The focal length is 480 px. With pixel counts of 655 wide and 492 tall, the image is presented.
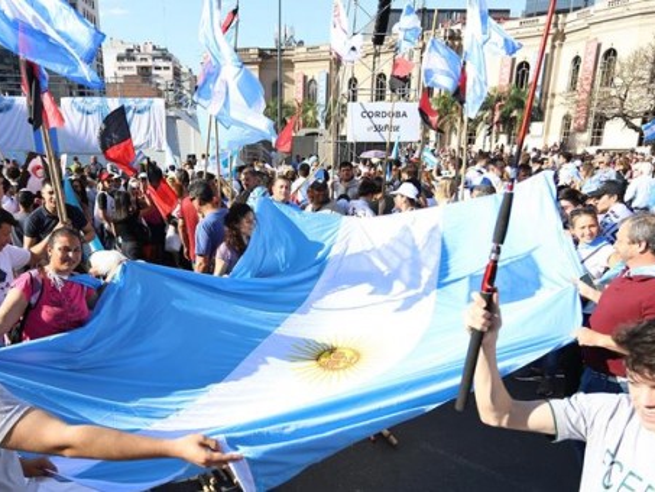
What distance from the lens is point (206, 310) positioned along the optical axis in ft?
11.1

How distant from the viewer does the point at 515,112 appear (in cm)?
4622

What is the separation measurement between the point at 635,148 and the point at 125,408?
4350 centimetres

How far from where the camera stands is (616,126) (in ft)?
134

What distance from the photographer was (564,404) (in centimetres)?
174

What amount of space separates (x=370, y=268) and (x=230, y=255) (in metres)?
1.34

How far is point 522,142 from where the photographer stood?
5.64 ft

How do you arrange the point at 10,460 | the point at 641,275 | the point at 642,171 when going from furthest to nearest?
the point at 642,171
the point at 641,275
the point at 10,460

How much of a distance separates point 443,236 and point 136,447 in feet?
9.95

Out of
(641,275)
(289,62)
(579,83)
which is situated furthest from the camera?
(289,62)

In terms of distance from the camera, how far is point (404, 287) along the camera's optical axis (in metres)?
3.86

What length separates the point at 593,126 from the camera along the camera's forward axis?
140ft

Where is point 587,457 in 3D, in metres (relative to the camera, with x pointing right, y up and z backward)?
(0.90, -0.73, -1.72)

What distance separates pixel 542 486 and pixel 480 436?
2.08ft

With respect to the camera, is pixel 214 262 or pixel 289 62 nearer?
pixel 214 262

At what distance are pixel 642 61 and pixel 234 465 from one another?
43415 millimetres

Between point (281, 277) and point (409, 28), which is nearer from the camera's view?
point (281, 277)

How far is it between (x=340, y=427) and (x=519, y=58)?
53.9 m

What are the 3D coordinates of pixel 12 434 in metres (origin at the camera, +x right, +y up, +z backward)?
(-0.85, -0.51, -1.26)

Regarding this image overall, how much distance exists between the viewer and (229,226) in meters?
4.52

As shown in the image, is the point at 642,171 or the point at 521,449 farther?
the point at 642,171

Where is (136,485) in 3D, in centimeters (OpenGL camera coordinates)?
(-89, -112, -221)

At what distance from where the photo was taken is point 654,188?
22.6 feet
